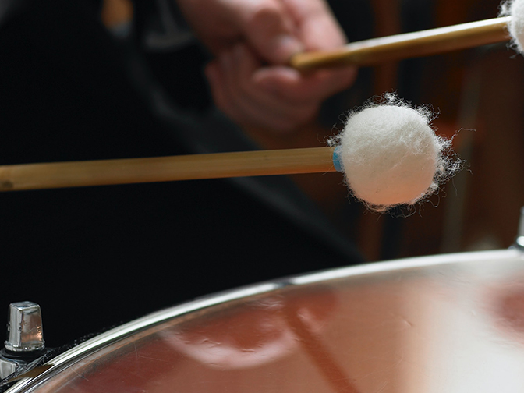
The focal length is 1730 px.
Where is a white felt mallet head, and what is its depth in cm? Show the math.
Position in the image: (392, 154)
Edge pixels: (336, 136), (453, 171)
Span in the image = sqrt((453 - 336)^2 + (171 - 136)^2) = 122 px
True span ≈ 5.2 cm
Distance from the camera = focal length * true span / span in the image = 1730 * 5.2 / 122 = 73.7 cm
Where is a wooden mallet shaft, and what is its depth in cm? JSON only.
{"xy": [118, 170], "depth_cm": 78.1}
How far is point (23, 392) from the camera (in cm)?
73.3
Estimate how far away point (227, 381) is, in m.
0.752
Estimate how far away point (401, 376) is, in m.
0.761
